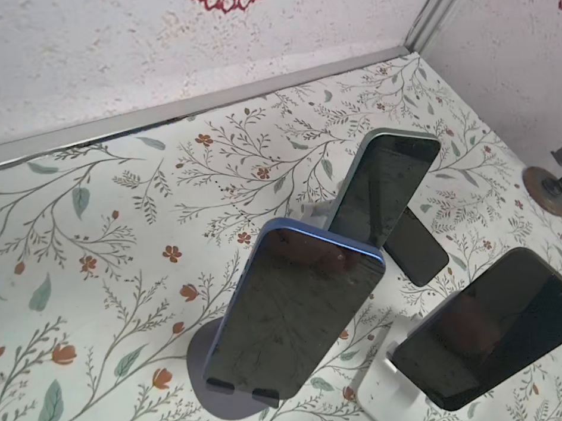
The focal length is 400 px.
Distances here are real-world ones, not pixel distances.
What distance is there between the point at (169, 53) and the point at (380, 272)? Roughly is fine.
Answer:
around 37 cm
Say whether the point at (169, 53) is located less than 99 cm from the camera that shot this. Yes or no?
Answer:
yes
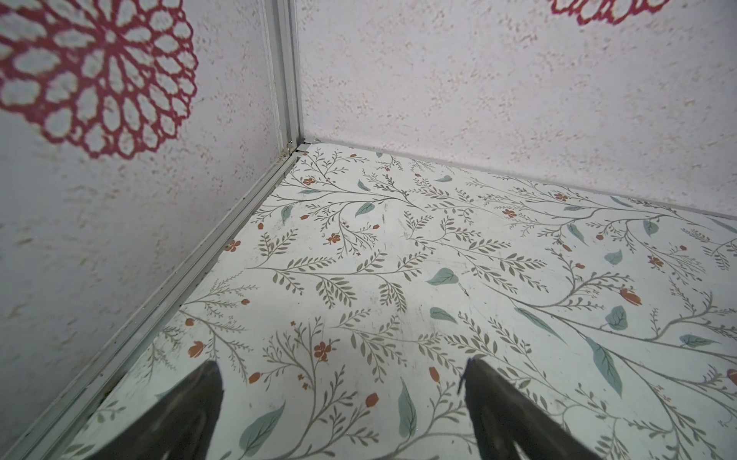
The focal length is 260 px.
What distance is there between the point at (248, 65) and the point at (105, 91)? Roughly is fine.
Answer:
around 19 cm
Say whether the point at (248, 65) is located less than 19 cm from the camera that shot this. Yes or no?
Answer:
no
